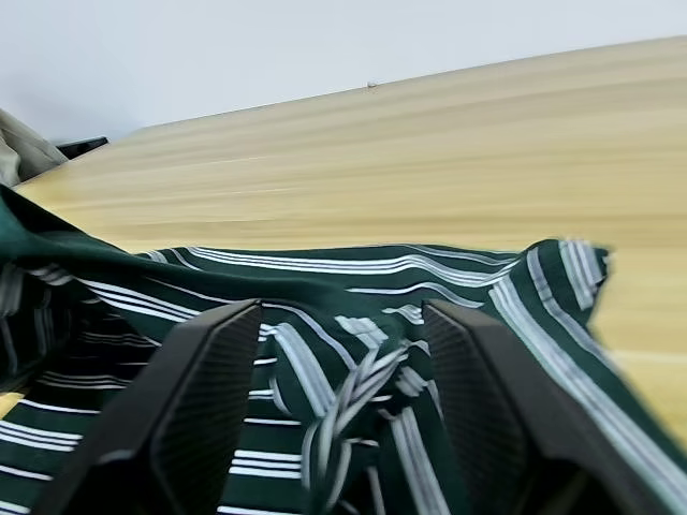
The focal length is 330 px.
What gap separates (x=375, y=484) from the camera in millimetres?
122

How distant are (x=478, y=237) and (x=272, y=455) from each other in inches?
7.30

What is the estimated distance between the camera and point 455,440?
77mm

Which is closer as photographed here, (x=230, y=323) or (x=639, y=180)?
(x=230, y=323)

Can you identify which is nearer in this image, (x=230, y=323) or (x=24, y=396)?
(x=230, y=323)

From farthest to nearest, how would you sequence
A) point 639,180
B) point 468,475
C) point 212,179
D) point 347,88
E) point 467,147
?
point 347,88
point 212,179
point 467,147
point 639,180
point 468,475

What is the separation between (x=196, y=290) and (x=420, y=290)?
0.379 feet

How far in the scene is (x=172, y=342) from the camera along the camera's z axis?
70mm

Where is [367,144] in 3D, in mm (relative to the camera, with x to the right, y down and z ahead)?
(31, -175, 422)

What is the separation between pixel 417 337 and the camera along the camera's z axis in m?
0.155

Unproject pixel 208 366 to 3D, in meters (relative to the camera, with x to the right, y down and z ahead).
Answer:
(-0.028, 0.018, 0.068)

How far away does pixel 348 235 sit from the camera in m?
0.268

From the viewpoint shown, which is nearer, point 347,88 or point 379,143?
point 379,143

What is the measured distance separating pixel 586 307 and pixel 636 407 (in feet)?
0.142

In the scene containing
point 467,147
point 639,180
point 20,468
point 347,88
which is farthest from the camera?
point 347,88

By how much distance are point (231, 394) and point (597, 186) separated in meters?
0.284

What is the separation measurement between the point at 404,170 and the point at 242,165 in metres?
0.255

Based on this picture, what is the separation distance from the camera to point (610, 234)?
0.201m

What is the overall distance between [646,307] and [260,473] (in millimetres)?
195

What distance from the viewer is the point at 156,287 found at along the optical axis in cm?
14.6

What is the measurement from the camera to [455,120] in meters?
0.407

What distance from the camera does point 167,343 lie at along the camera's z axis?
7.0cm

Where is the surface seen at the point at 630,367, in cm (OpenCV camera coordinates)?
(12.3, 3.8, 13.9)
